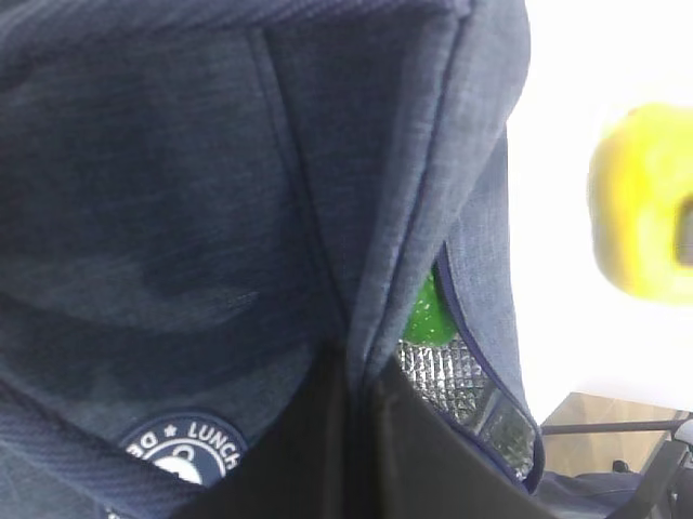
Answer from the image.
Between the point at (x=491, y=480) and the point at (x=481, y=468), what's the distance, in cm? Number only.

0.3

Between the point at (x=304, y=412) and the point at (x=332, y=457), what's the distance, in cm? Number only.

1.3

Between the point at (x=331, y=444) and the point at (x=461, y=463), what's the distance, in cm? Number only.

1.9

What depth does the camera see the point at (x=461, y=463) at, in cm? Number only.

7.3

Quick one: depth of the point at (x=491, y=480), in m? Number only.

0.069

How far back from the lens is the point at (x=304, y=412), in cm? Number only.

8.7

